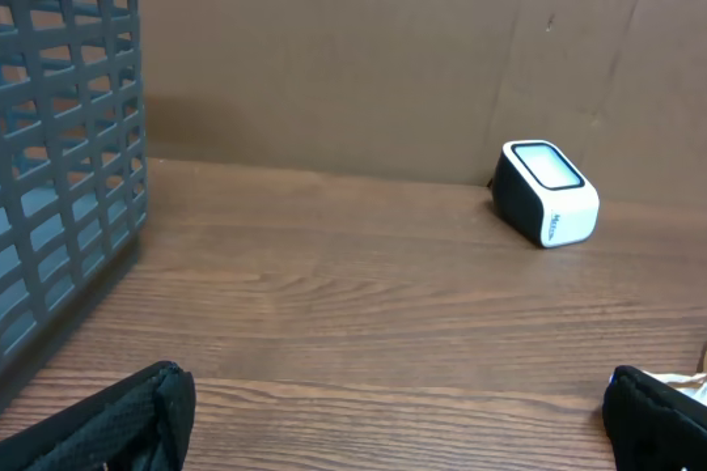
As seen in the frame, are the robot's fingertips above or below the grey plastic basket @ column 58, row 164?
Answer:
below
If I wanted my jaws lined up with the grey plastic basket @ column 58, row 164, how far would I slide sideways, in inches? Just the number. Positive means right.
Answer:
-7.7
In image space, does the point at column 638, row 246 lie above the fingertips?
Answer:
yes
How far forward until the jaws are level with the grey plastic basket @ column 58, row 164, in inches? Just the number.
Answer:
6.8
